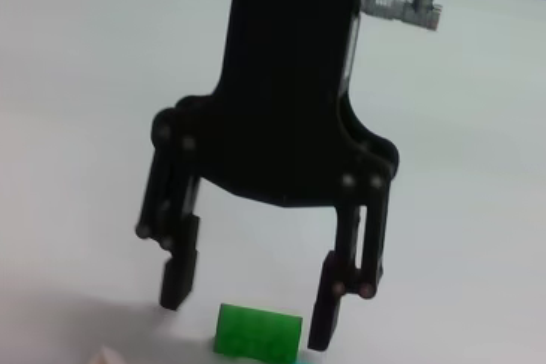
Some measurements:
How long is the green block? Roughly is fine. Reply in plain English. The longest measurement of the green block is around 3cm.
check: width of the green block < 4cm? (Y/N) Y
The green block is how far from the camera? Roughly is fine. Reply in plain English. In camera coordinates, the green block has a depth of 34cm.
